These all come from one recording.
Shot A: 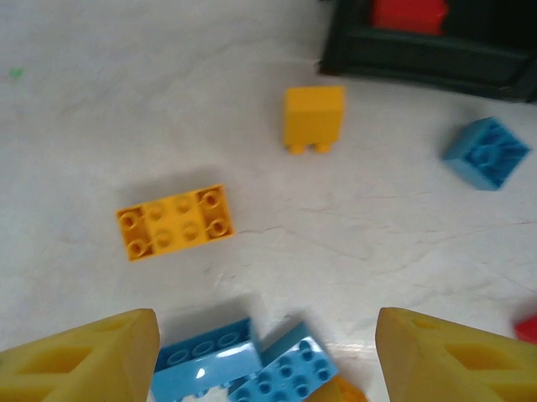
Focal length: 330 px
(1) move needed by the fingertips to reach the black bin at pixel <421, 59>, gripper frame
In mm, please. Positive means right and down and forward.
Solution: 82, -65, 118
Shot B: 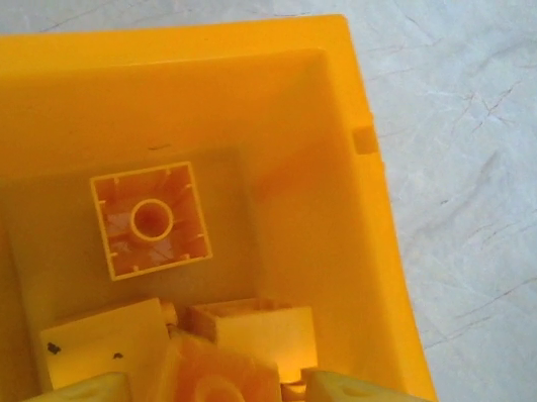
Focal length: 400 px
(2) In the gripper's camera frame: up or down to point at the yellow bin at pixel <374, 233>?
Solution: up
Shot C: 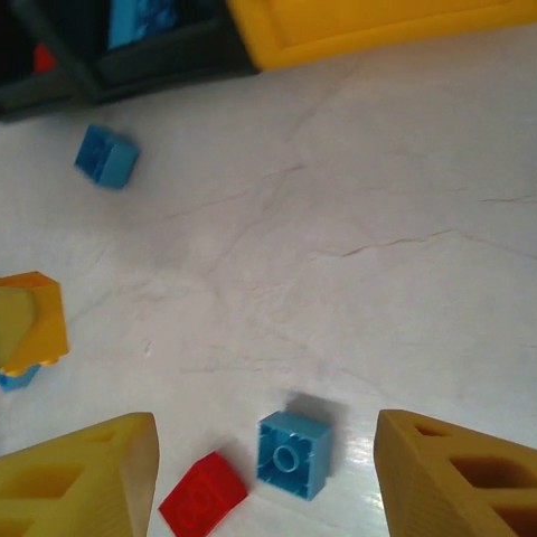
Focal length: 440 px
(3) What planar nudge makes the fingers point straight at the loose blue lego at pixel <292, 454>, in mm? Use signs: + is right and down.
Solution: 16, 108
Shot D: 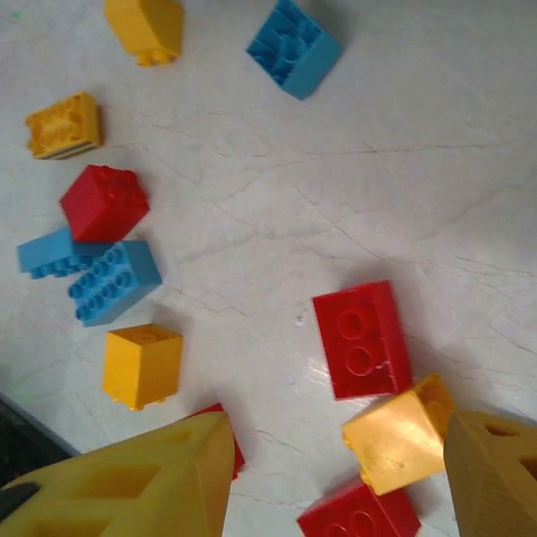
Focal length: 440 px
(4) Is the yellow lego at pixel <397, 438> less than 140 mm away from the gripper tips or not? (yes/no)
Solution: yes
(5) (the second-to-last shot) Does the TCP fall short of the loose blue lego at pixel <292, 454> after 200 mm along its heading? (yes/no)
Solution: no
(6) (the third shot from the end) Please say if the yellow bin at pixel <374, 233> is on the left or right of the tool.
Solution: right
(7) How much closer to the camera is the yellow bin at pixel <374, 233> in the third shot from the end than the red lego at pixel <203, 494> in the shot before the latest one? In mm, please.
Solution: 140
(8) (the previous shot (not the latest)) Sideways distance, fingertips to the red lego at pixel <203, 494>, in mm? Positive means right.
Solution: -33
